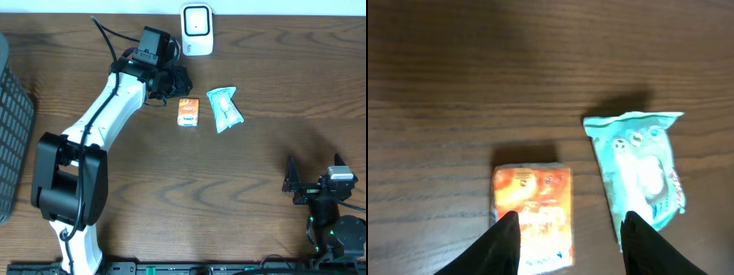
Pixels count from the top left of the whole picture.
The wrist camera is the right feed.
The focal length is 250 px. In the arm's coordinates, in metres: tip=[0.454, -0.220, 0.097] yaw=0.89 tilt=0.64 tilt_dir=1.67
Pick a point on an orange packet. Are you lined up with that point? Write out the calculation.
Orange packet: pixel (533, 215)
Spot straight below the gripper: (516, 188)
Error right in the image: about 0.011 m
Error up in the image: about -0.020 m
Image right, in the arm's axes = (cos(yaw), sin(yaw)) = (cos(0.89), sin(0.89)) = (0.629, 0.777)
Image up, in the arm's axes = (-sin(yaw), cos(yaw)) = (-0.777, 0.629)
Move = error right * image right + error up * image up = 0.011 * (0.629, 0.777) + (-0.020) * (-0.777, 0.629) = (0.022, -0.004) m
New position = tip + move = (0.454, -0.220) + (0.022, -0.004) = (0.476, -0.224) m
Distance to move = sqrt(0.022^2 + (-0.004)^2) = 0.022 m
Lined up (within 0.02 m)? 0.022 >= 0.02, so no
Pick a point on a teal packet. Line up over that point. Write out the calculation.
Teal packet: pixel (639, 175)
Spot straight below the gripper: (516, 188)
Error right in the image: about 0.098 m
Error up in the image: about 0.001 m
Image right, in the arm's axes = (cos(yaw), sin(yaw)) = (cos(0.89), sin(0.89)) = (0.629, 0.777)
Image up, in the arm's axes = (-sin(yaw), cos(yaw)) = (-0.777, 0.629)
Move = error right * image right + error up * image up = 0.098 * (0.629, 0.777) + 0.001 * (-0.777, 0.629) = (0.061, 0.077) m
New position = tip + move = (0.454, -0.220) + (0.061, 0.077) = (0.515, -0.143) m
Distance to move = sqrt(0.061^2 + 0.077^2) = 0.098 m
Lined up before moving (within 0.02 m)? 0.098 >= 0.02, so no
